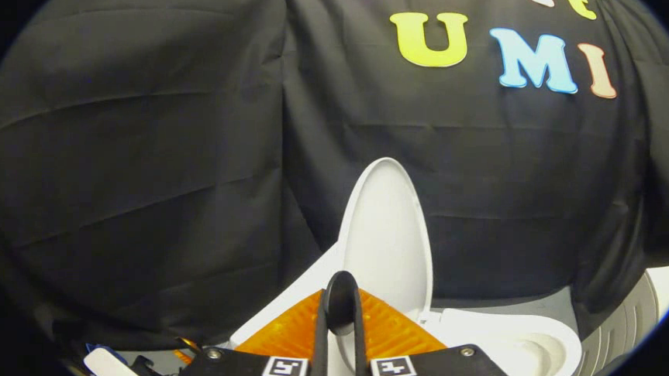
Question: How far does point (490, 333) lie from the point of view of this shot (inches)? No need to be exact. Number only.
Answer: 14

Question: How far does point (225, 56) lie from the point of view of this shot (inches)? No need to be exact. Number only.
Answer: 32

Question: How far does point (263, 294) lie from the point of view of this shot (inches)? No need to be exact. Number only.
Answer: 41

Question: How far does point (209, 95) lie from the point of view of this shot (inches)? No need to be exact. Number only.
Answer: 31

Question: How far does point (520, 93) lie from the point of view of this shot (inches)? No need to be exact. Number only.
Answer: 29

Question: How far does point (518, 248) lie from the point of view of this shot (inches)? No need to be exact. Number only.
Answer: 35

